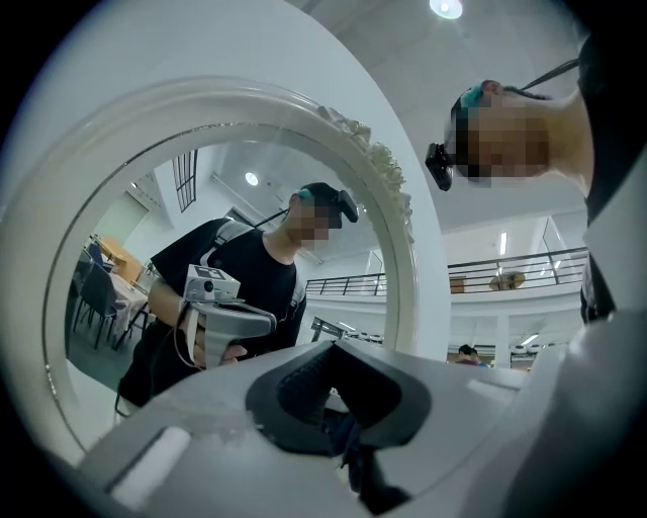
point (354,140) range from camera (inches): 7.7
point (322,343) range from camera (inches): 3.9
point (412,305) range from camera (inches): 11.2
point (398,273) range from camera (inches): 12.0
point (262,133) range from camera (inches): 5.5
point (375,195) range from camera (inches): 10.7
